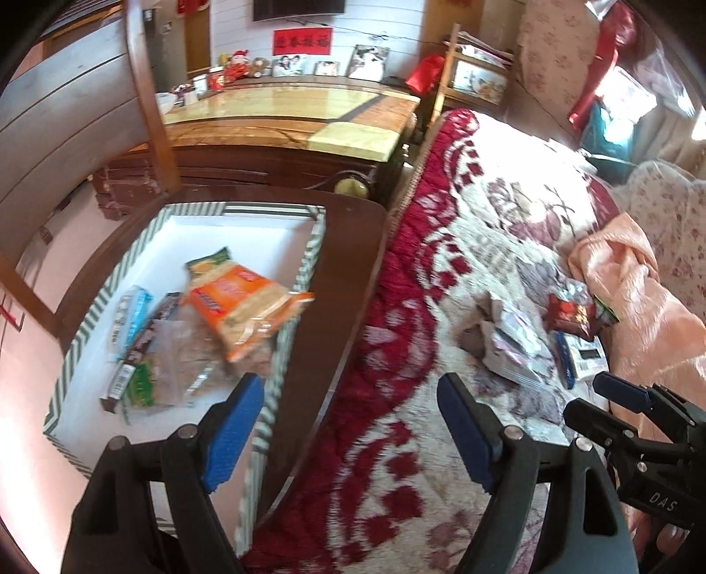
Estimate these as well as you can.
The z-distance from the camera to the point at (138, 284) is 24.9 cm.
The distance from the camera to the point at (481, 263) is 32.0 cm.
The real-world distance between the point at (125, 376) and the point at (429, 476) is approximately 25.6 cm.
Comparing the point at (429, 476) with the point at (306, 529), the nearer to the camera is the point at (306, 529).
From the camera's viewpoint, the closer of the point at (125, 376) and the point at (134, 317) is the point at (125, 376).
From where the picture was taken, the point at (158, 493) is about 13.2 cm away.
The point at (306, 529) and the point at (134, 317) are 23.8 cm apart.
